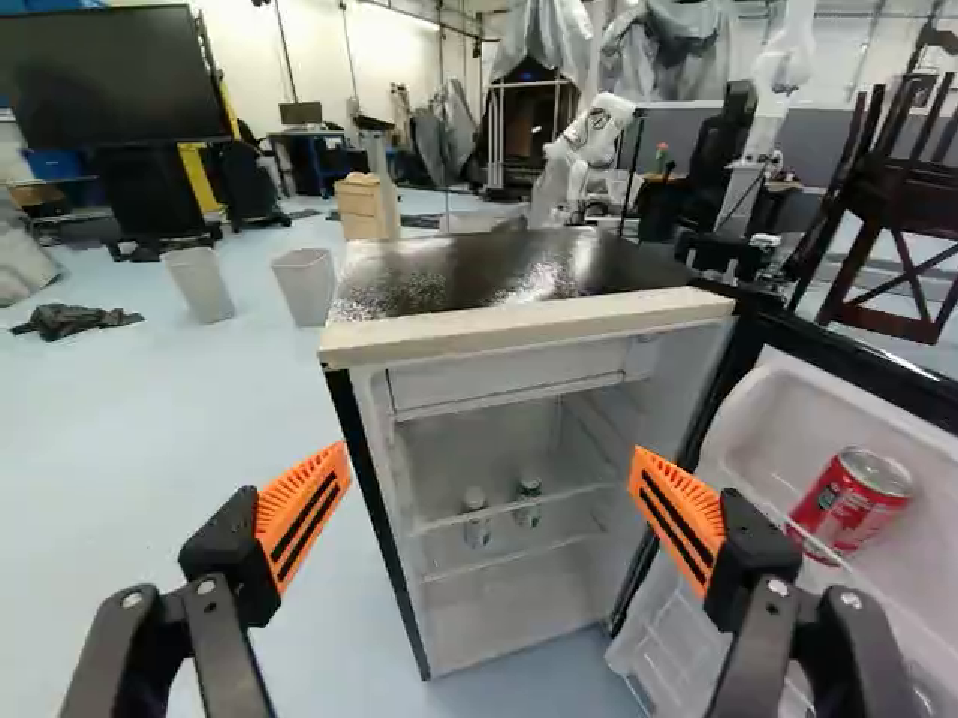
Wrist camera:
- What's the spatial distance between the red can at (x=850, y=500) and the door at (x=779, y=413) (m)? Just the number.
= 0.111
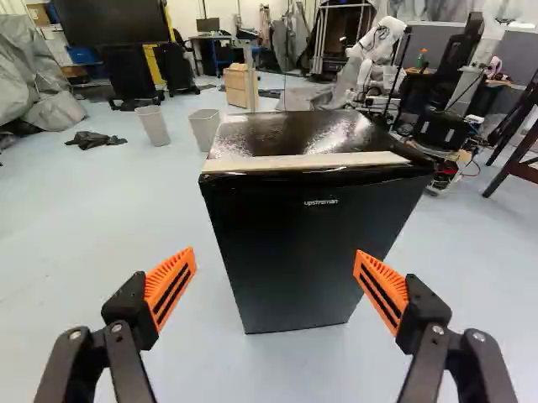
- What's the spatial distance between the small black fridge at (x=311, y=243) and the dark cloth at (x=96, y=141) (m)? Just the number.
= 3.127
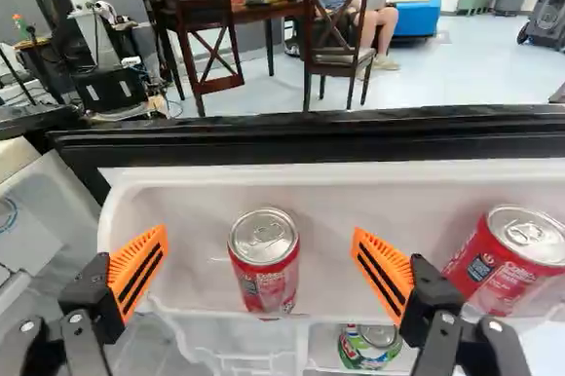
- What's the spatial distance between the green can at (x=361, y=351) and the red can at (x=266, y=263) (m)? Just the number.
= 0.220
